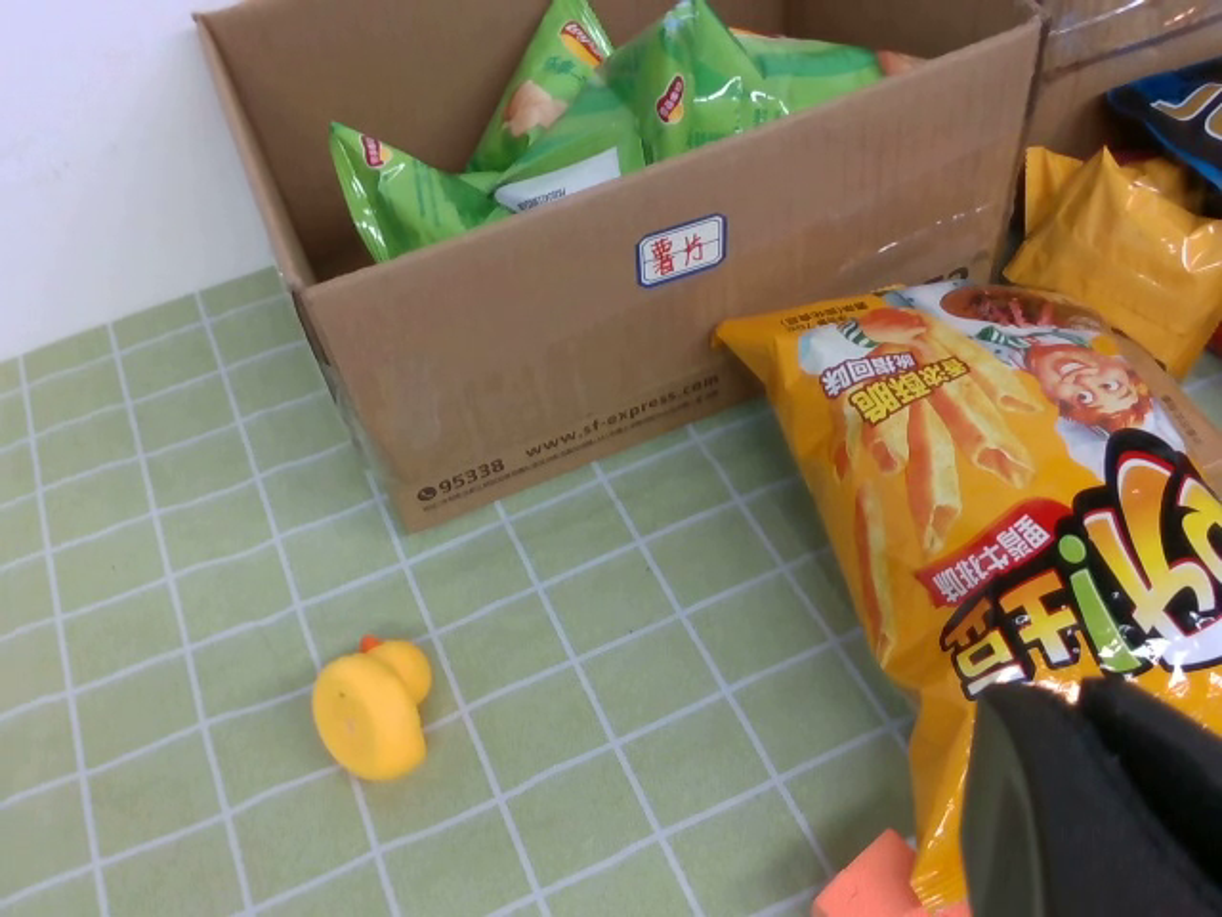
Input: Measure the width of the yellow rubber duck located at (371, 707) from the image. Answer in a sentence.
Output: It measures about 4.0 centimetres.
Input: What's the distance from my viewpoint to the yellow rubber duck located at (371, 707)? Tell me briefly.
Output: Looks like 42.5 centimetres.
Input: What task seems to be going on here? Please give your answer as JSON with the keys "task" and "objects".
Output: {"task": "sorting or packing snack bags into boxes", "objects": ["snack bags", "cardboard boxes"]}
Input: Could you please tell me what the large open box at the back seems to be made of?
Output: It seems to be made of brown corrugated cardboard.
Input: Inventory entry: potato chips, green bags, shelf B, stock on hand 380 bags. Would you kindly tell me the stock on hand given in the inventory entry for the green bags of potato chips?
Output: 380 bags
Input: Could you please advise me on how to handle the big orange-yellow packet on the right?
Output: Grip it gently by a sealed edge and avoid squeezing the middle, so that the contents are not crushed and the packet does not burst.
